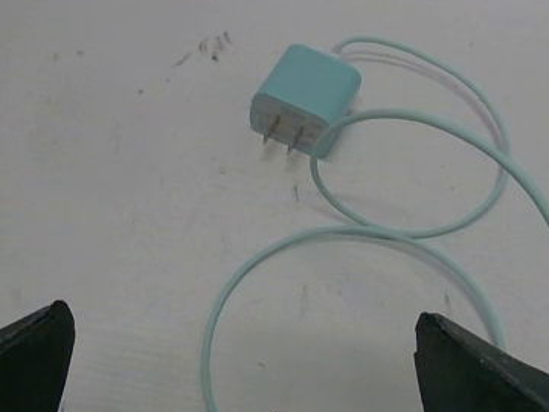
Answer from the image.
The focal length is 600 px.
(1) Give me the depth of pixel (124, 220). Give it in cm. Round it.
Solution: About 26 centimetres.
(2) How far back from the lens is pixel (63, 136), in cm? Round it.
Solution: About 28 centimetres.
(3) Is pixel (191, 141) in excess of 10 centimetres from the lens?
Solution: Yep.
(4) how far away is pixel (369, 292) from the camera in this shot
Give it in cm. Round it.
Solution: About 26 centimetres.
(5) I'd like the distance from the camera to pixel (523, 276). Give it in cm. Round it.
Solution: About 28 centimetres.
